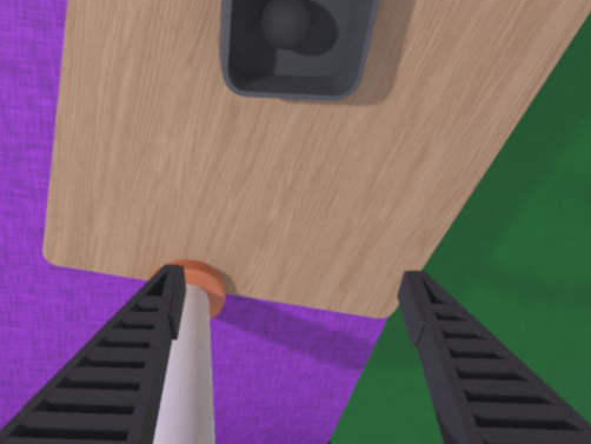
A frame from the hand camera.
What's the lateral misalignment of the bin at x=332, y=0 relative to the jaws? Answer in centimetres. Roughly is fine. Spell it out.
Five centimetres right

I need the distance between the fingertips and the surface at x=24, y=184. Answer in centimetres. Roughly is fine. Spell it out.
Forty centimetres

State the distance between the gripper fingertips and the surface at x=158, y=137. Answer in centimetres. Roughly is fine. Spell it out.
Thirty-three centimetres

